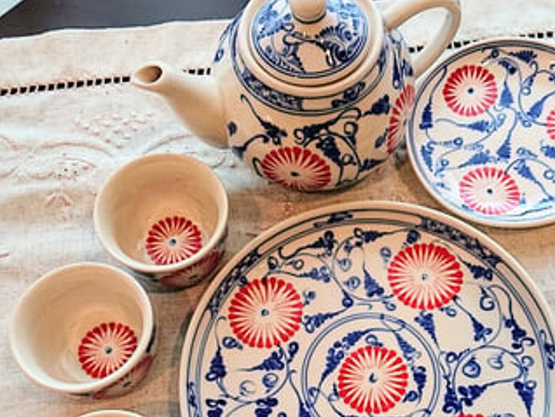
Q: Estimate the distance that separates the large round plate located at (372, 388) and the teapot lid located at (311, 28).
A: 18 centimeters
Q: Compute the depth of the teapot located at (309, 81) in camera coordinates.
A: 61 centimeters
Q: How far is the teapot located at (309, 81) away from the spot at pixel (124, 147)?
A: 16 centimeters
